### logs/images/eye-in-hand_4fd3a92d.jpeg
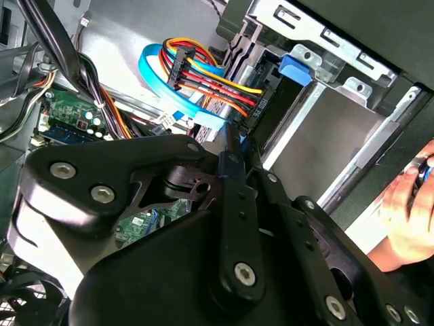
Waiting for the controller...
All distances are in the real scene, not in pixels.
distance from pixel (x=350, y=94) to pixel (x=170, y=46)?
Straight-line distance, pixel (x=350, y=94) to pixel (x=170, y=46): 11 centimetres.
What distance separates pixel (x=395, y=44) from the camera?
From the lens, pixel (x=395, y=44) is about 12 centimetres away.
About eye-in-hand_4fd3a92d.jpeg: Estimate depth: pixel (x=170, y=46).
Pixel (x=170, y=46) sits 15 centimetres from the camera.
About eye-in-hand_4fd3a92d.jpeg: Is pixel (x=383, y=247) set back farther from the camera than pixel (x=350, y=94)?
Yes.
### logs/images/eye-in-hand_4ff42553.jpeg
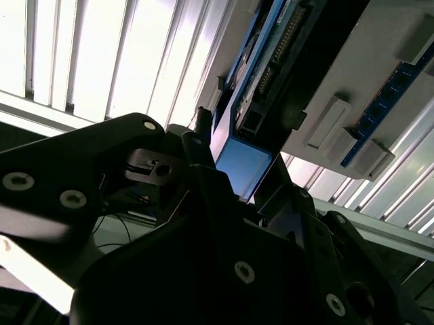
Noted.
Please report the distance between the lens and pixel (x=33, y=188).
Pixel (x=33, y=188) is at a depth of 6 centimetres.
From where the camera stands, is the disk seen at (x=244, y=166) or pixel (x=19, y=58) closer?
Of the disk seen at (x=244, y=166) and pixel (x=19, y=58), the lower depth value goes to the disk seen at (x=244, y=166).
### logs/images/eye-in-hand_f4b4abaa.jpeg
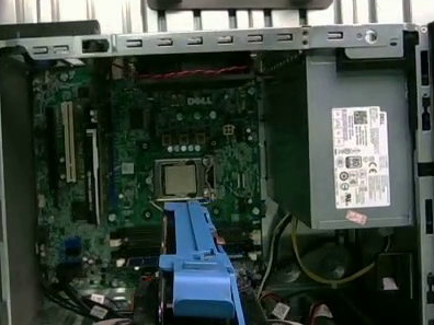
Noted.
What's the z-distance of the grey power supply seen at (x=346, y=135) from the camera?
Relative to the camera, the grey power supply seen at (x=346, y=135) sits at a depth of 34 centimetres.
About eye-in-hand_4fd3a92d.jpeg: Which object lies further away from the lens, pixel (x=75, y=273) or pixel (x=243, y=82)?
Between pixel (x=75, y=273) and pixel (x=243, y=82), the one lying at greater depth is pixel (x=243, y=82).
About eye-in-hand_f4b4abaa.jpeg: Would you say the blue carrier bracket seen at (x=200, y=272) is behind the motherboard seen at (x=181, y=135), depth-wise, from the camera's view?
No.
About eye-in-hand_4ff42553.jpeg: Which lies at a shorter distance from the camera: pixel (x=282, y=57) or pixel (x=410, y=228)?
Of pixel (x=410, y=228) and pixel (x=282, y=57), the one nearer the lens is pixel (x=282, y=57).
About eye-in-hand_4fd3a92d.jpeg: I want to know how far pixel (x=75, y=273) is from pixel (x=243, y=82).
The straight-line distance between pixel (x=75, y=273) and pixel (x=243, y=82) is 12 centimetres.
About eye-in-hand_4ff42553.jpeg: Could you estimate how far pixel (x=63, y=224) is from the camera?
Measured from the camera, pixel (x=63, y=224) is 6 centimetres away.
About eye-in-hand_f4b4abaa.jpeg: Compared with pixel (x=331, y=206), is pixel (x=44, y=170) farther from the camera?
Yes.
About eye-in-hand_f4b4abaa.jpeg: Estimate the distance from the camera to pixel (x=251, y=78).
Along the camera's viewing axis, pixel (x=251, y=78) is 47 centimetres out.
